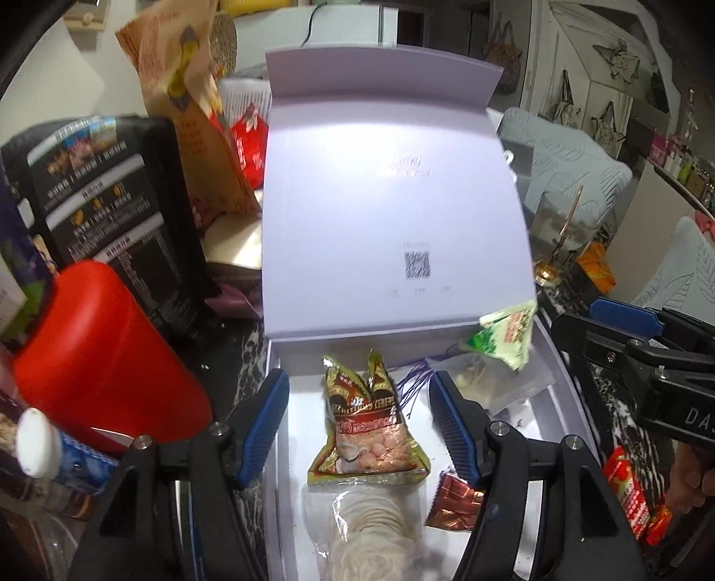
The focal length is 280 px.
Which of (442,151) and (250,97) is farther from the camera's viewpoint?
(250,97)

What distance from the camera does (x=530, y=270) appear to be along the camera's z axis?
0.20 m

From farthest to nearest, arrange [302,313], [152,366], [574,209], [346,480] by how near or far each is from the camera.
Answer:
[574,209], [302,313], [346,480], [152,366]

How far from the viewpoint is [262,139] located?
26.9 centimetres

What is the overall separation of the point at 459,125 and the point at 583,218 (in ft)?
0.69

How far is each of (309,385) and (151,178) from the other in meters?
0.20

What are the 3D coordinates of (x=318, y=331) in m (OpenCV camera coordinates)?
(-0.025, 0.020, 0.186)

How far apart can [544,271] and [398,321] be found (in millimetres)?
249

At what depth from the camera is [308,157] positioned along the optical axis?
0.20m

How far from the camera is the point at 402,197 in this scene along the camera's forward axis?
0.20 metres

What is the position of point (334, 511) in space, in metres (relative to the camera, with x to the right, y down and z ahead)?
(-0.014, 0.141, 0.146)

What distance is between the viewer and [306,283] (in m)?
0.19

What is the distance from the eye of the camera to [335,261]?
7.47 inches

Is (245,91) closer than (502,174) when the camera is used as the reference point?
No

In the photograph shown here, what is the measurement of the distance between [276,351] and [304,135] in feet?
0.58

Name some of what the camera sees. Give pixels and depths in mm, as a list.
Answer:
- lavender box (565, 380): 161 mm

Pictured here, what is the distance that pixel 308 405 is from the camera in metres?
0.20

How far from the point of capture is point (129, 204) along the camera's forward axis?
0.439 feet
